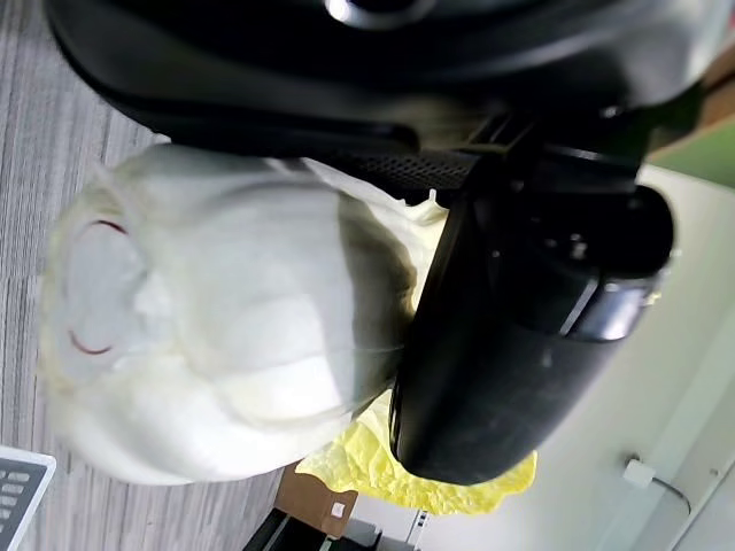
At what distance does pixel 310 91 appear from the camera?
0.05 m

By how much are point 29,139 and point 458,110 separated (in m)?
0.93

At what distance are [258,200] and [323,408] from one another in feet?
0.14

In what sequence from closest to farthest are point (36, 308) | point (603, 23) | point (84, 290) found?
point (603, 23) → point (84, 290) → point (36, 308)

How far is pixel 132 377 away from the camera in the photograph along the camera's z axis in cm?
6.1

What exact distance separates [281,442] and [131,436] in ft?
0.09

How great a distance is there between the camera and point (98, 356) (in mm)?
61

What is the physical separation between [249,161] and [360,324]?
0.04 metres

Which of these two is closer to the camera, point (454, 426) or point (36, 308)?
point (454, 426)

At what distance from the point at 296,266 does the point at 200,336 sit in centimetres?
2.0

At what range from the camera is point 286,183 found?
6.4 centimetres

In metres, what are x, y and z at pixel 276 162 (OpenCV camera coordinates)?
(-0.021, -0.024, 0.065)

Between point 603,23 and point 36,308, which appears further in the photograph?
point 36,308

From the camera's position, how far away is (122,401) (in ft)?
0.20

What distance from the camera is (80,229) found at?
6.1cm

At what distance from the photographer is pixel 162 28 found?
43 mm

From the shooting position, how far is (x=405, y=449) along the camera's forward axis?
0.252ft

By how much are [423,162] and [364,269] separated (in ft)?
0.08

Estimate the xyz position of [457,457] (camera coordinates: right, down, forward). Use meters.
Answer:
(0.015, 0.034, 0.071)

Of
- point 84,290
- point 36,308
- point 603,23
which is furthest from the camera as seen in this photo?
point 36,308

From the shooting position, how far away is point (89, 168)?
75.8 cm

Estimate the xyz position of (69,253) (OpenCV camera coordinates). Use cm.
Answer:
(-5.7, -0.7, 6.2)

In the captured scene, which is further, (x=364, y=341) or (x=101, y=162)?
(x=101, y=162)
